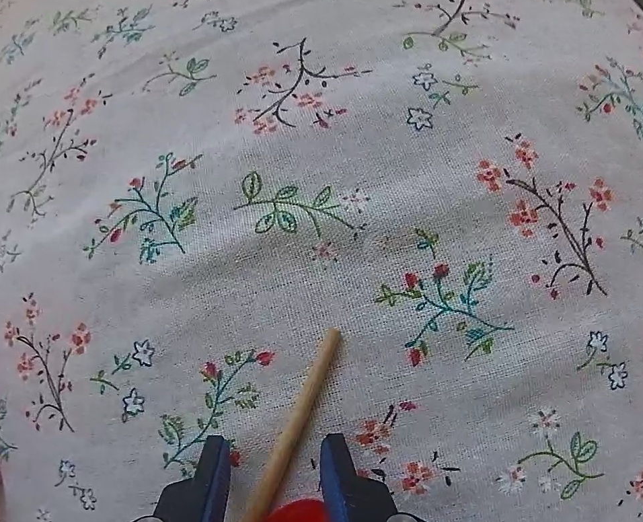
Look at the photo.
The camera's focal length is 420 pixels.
Q: What distance separates the spot at pixel [196, 241] from the camera? No need to be exact. Tell me briefly.
A: It's 14 cm away.
Q: What distance separates the spot at pixel [335, 152] from the camera? No need to be exact. Tell me briefly.
A: It's 14 cm away.
Q: What distance separates the spot at pixel [359, 138] from the camera? No need to be exact. Tell me briefly.
A: It's 14 cm away.
Q: What distance separates the spot at pixel [153, 364] from the camera? No need to be exact. Tell me briefly.
A: It's 13 cm away.
